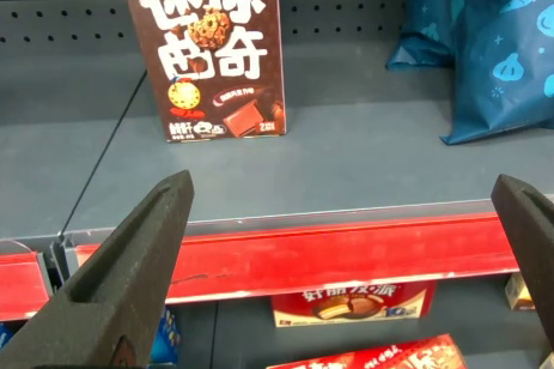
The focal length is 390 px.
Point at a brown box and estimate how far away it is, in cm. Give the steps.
Location: (206, 23)
Edges: (146, 62), (281, 54)
Size in the image = sqrt((281 - 146)^2 + (62 - 54)^2) = 135 px
Physical size ≈ 9.4 cm
Distance from the camera = focal length * physical size / size in the image = 390 * 9.4 / 135 = 27.2 cm
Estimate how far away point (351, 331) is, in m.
0.651
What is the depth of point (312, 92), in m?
0.368
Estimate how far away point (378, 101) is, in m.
0.354
